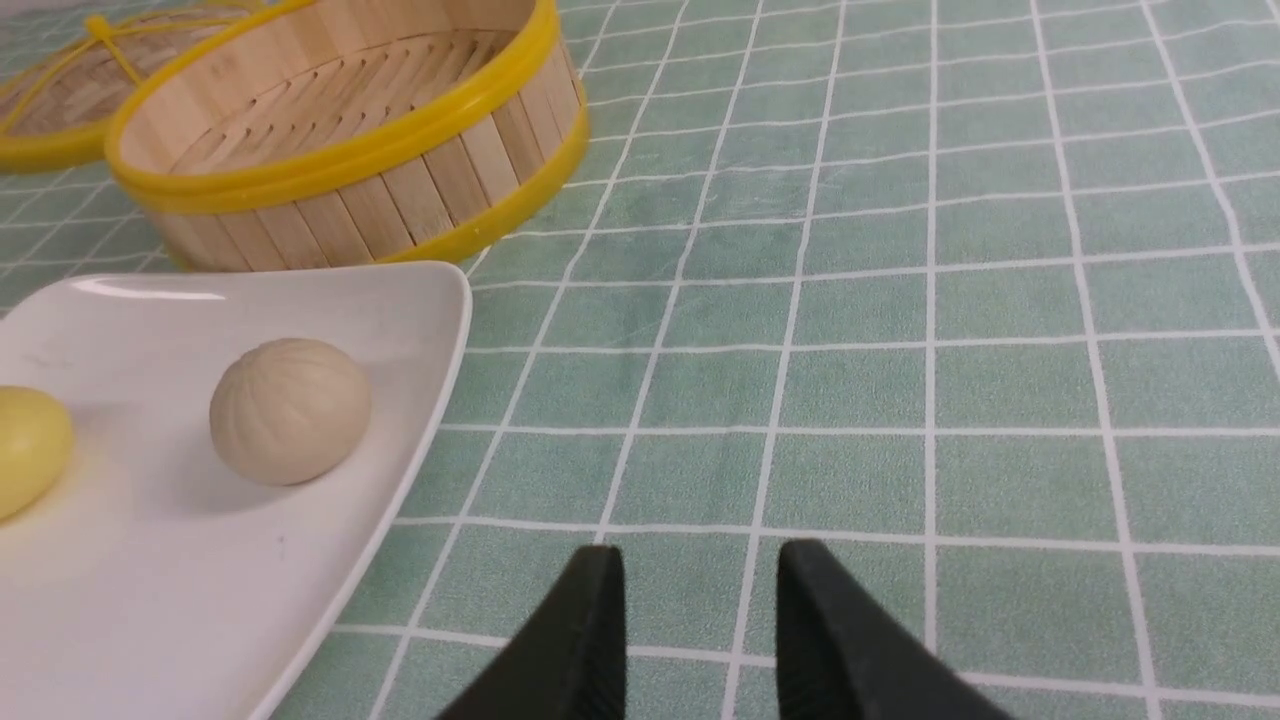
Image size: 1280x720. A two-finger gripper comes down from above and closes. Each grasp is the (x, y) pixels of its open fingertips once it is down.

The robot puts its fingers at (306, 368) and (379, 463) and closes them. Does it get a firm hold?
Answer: Yes

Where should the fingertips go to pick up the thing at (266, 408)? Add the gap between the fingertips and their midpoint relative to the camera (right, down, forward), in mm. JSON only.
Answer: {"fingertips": [[192, 500], [407, 361]], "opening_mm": 84, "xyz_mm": [-124, 18, 317]}

